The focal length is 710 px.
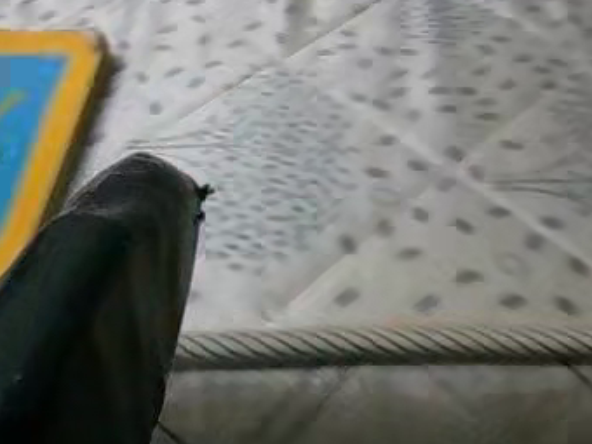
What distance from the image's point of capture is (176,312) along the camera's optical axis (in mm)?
94

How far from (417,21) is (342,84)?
60 millimetres

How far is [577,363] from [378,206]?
9.0cm

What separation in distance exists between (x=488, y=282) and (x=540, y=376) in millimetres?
36

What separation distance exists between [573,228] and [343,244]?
8.6 centimetres

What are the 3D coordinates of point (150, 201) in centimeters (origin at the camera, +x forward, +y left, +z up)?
(8.7, 1.7, 0.3)

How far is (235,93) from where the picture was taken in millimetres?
316

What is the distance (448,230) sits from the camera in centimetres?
26.1

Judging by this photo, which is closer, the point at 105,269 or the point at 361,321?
the point at 105,269

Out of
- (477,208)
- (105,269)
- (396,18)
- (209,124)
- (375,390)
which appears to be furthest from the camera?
(396,18)

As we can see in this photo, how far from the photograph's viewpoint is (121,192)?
3.42 inches

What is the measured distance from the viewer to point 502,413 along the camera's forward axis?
0.760ft

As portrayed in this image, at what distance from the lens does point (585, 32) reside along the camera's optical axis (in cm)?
33.0

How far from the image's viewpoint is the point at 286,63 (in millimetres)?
327

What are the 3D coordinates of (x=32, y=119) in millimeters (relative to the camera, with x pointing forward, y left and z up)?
(298, 106, 42)

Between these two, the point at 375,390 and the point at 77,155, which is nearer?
the point at 375,390

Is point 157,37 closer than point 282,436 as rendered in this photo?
No

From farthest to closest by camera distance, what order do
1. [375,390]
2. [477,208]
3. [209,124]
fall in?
1. [209,124]
2. [477,208]
3. [375,390]

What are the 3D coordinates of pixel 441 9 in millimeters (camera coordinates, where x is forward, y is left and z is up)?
(347, -73, 107)

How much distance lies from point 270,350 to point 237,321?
0.016 meters

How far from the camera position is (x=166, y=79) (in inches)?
12.83

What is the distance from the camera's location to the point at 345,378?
235mm

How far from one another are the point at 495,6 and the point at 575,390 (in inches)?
7.99
